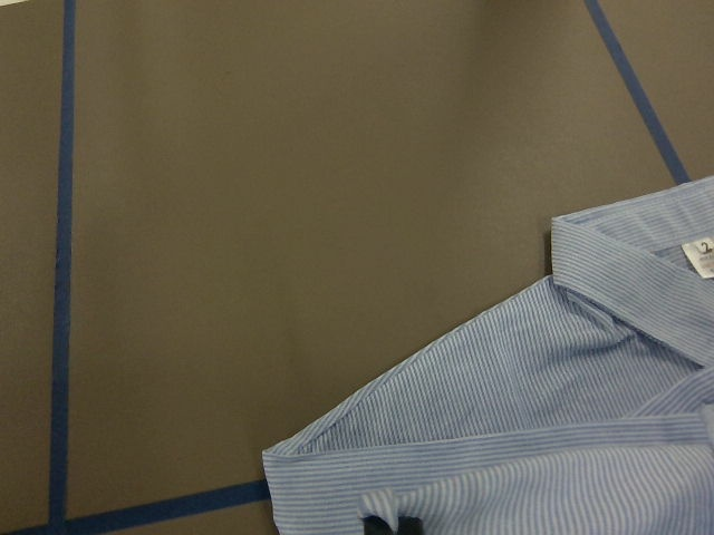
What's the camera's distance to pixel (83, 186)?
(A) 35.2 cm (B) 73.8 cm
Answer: (A) 35.2 cm
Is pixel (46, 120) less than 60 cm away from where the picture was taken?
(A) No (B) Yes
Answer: (B) Yes
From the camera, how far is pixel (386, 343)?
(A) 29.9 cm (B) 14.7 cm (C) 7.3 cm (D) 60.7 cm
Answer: (A) 29.9 cm
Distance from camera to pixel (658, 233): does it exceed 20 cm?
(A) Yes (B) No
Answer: (A) Yes
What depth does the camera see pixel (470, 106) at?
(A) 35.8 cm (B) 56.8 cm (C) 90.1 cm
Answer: (A) 35.8 cm
